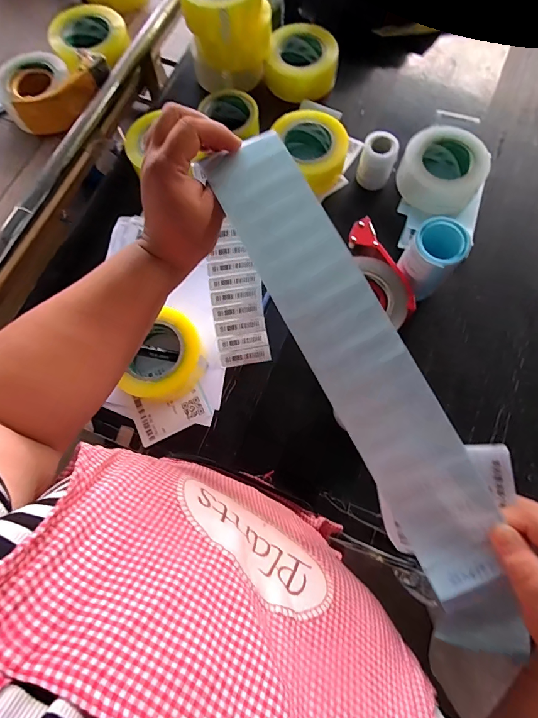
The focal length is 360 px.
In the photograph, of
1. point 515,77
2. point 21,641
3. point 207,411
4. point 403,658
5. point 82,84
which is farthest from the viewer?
point 515,77

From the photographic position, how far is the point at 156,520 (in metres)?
0.22

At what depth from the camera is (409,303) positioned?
1.572 ft

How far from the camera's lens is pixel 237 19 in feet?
1.82

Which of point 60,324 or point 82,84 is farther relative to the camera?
point 82,84

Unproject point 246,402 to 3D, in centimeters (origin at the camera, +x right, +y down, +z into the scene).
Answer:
(-3.2, 6.0, 50.1)

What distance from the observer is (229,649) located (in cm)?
18.1

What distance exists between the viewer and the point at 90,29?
0.63m

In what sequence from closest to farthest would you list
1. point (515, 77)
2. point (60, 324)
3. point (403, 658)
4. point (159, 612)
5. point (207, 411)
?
1. point (159, 612)
2. point (403, 658)
3. point (60, 324)
4. point (207, 411)
5. point (515, 77)

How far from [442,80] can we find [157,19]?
507mm

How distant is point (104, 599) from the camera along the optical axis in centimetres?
17.2

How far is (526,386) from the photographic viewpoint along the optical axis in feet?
1.62

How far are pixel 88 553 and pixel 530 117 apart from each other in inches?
33.71

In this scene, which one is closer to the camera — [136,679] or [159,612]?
[136,679]

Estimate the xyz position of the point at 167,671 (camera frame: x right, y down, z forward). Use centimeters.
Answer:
(-4.5, 13.8, 16.0)

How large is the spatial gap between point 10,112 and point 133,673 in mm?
778

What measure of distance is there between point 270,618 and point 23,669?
128 mm

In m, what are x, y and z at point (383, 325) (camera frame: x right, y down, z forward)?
(0.090, -0.026, 0.285)

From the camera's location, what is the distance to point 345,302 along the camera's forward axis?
291 mm

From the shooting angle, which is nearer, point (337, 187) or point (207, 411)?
point (207, 411)

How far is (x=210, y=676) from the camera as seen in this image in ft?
0.55

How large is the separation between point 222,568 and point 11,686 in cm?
10.5

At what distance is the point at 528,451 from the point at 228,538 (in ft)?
1.42
